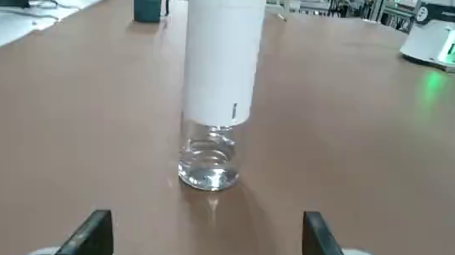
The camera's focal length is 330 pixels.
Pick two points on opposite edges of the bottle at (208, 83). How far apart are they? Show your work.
Actual span ~ 5.6 cm
Edges: (185, 81), (252, 87)
Span in the image = sqrt((252 - 185)**2 + (87 - 81)**2) = 67 px
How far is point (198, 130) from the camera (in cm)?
27.9
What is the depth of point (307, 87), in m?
0.586
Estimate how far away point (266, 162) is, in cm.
35.4
